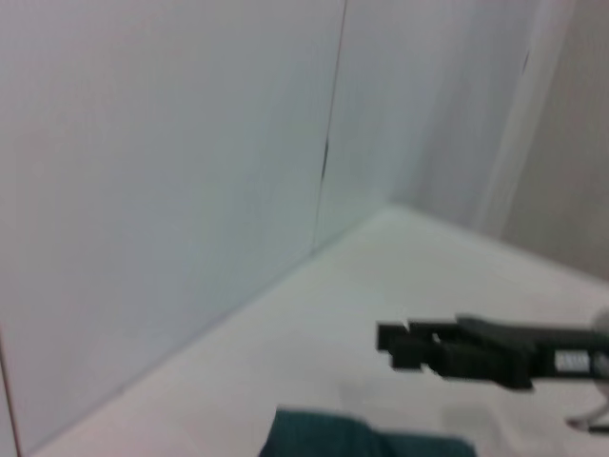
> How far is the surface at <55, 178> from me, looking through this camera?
352 mm
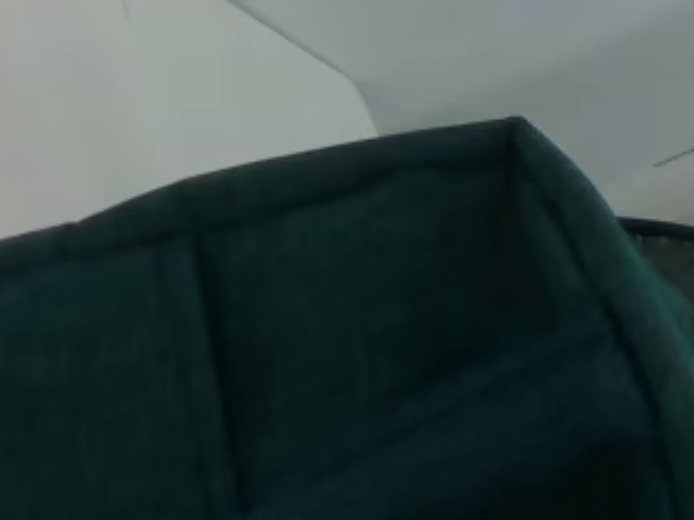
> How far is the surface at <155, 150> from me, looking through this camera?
578 mm
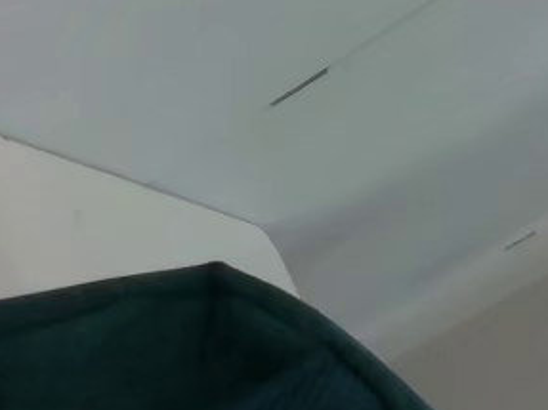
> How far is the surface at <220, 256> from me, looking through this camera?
845 mm
